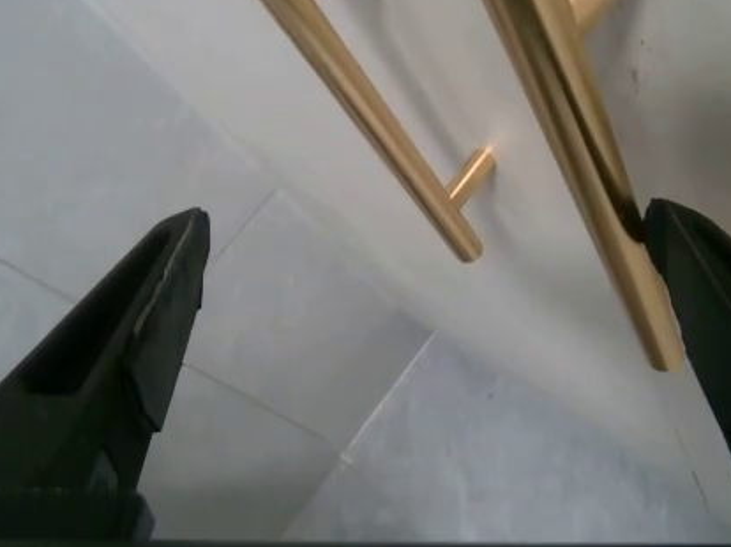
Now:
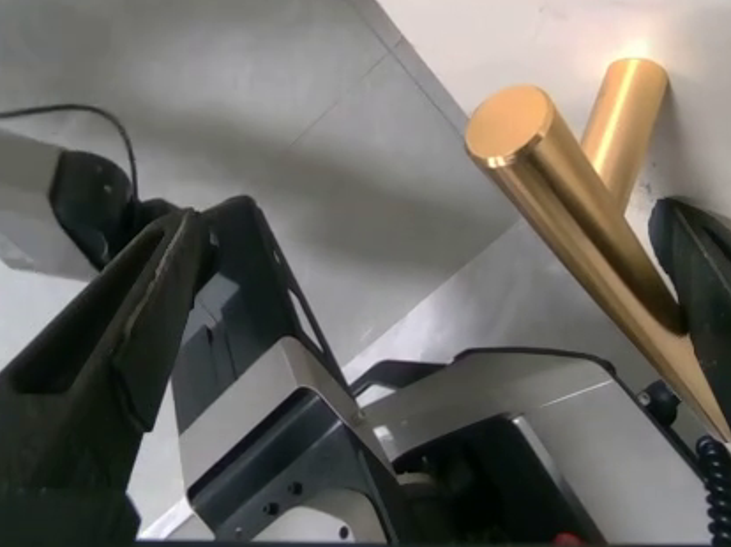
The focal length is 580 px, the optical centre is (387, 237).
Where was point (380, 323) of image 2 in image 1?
out of view
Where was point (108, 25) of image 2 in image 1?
out of view
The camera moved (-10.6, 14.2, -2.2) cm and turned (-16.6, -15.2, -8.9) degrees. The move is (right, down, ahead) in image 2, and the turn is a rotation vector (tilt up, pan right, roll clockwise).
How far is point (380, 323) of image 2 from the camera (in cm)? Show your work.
Match in image 1: out of view, so can't triangulate
Depth ~ 101.1 cm
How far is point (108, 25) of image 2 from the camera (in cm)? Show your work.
Match in image 1: out of view, so can't triangulate
Depth ~ 55.7 cm
